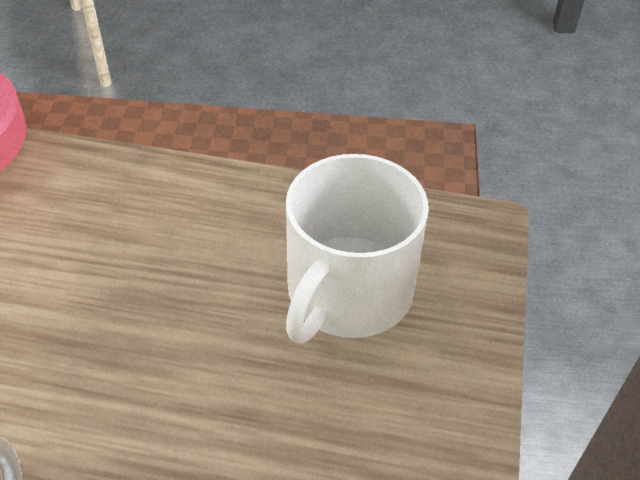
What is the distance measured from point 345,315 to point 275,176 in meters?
0.16

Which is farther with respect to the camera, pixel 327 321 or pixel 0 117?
pixel 0 117

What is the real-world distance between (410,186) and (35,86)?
1.82 meters

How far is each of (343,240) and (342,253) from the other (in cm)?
10.9

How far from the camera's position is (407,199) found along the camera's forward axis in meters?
0.51

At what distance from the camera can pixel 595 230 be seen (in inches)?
70.27

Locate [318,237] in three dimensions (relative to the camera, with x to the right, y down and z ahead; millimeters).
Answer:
(-1, -2, 552)

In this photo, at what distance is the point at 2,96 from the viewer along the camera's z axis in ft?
2.00

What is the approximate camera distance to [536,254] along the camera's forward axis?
173.5 cm

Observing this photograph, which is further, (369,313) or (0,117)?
(0,117)

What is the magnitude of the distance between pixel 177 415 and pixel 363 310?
0.13 m

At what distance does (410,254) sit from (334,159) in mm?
81

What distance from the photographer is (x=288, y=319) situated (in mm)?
454

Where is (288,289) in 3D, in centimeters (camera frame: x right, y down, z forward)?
(-2.1, 3.3, 53.0)

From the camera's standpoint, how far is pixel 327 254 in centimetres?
45.5

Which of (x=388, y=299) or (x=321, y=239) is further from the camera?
(x=321, y=239)

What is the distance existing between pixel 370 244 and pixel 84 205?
21.1 centimetres

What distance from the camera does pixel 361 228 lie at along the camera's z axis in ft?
1.82

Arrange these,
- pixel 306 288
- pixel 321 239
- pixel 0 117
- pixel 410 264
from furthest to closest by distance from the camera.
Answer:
pixel 0 117 → pixel 321 239 → pixel 410 264 → pixel 306 288

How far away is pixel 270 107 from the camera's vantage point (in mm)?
2048

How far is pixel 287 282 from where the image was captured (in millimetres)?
540

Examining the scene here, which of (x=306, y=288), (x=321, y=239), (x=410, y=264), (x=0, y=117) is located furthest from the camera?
(x=0, y=117)

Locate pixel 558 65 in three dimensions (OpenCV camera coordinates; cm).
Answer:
(65.4, -47.9, 218.5)
